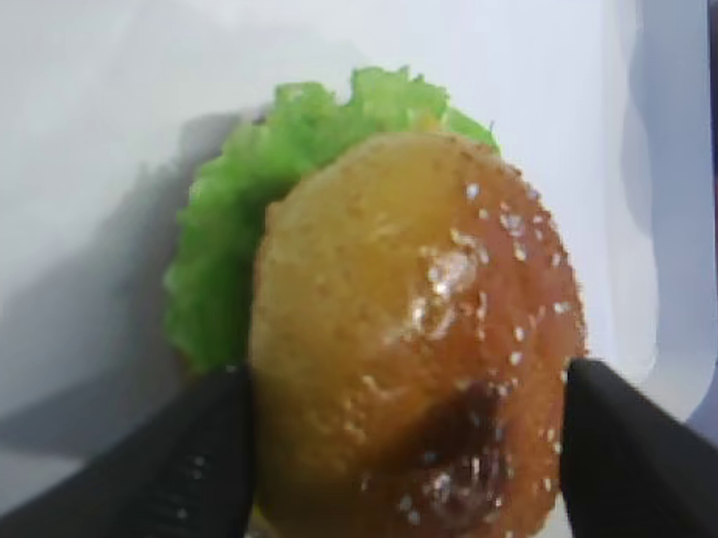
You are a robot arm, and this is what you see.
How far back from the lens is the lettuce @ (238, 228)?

The lettuce @ (238, 228) sits about 6.0 in away.

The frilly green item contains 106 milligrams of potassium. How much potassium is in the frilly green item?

It contains 106 milligrams of potassium.

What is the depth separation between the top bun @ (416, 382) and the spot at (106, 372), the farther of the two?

1.9 in, approximately.

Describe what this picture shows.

A gripper's dark fingers are on either side of a glossy brown bun with frilly green lettuce sticking out, over a white surface.

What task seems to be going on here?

Picking up or placing a sandwich bun

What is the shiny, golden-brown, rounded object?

It is a bun.

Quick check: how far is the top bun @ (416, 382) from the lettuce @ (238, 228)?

It comes to 2.3 in.

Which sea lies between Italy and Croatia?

The Adriatic Sea

